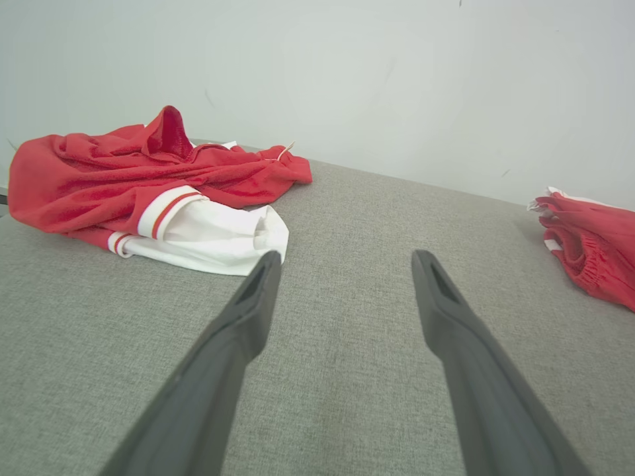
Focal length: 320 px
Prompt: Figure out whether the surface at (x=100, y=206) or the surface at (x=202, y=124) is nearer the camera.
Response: the surface at (x=100, y=206)

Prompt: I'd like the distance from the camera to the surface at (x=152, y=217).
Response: 233 millimetres

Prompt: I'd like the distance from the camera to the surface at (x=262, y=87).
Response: 596 millimetres

